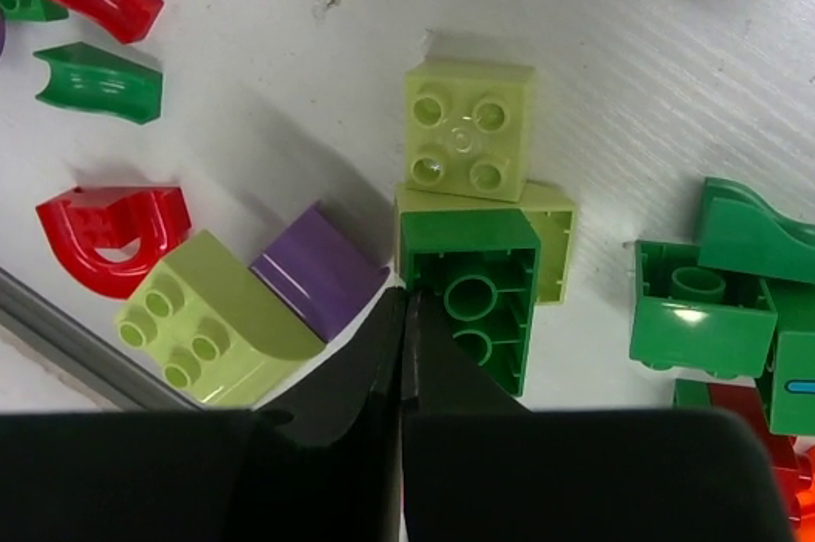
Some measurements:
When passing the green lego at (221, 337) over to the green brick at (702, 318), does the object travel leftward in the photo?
no
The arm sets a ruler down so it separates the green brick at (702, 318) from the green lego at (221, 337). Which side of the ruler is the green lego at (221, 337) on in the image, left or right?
left
